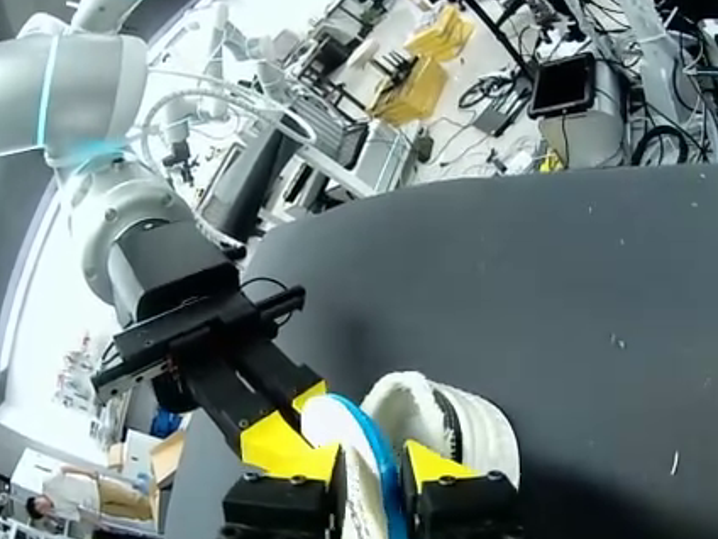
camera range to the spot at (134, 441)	285 cm
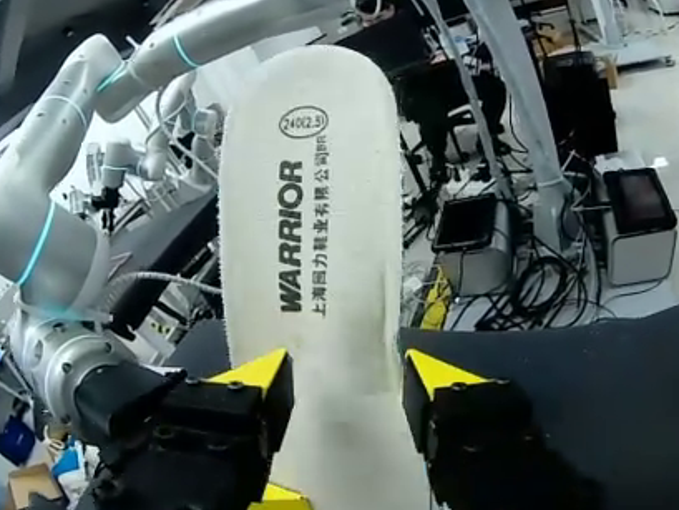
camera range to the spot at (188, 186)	181 cm
